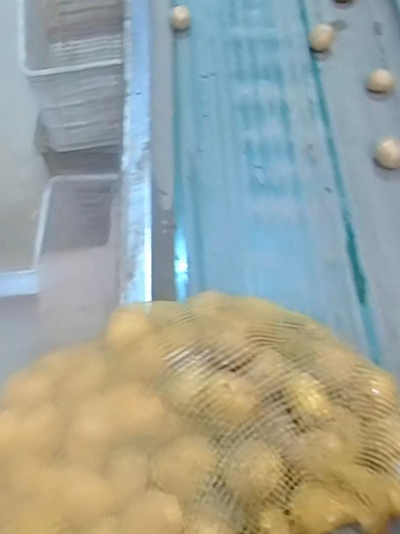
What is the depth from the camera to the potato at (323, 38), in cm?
87.3
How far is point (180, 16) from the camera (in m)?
0.90
